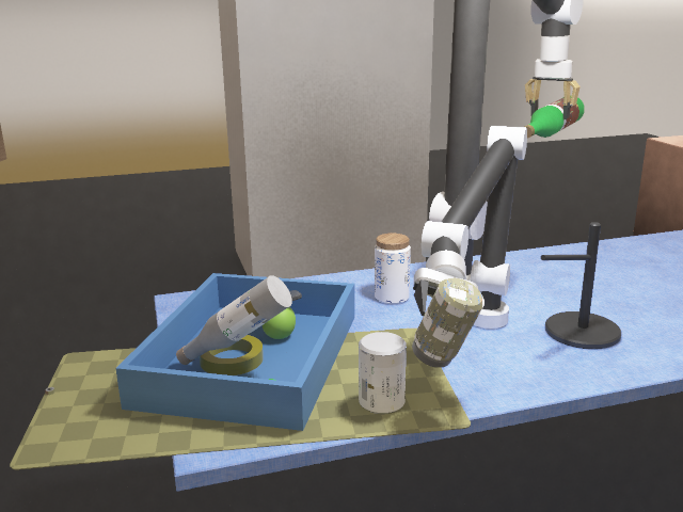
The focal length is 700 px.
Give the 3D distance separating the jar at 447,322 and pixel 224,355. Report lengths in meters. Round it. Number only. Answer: 0.5
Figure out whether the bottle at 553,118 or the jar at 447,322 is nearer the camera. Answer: jar
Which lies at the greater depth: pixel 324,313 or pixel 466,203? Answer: pixel 324,313
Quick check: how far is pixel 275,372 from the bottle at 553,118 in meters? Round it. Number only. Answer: 1.0
